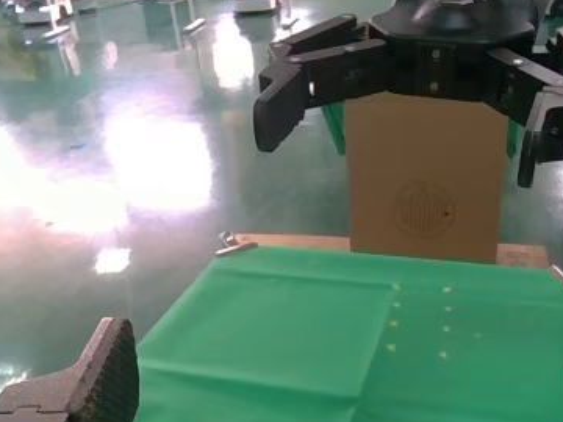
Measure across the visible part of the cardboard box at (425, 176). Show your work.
Physical size ≈ 37.4 cm
Edges: (347, 169), (502, 183)
Apparent size = √((502 − 347)² + (183 − 169)²) = 156 px
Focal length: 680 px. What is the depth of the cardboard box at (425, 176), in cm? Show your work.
Distance from the camera = focal length × physical size ÷ apparent size = 680 × 37.4 ÷ 156 = 163.0 cm
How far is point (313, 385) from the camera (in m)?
0.828
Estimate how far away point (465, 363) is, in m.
0.846
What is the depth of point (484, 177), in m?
1.633
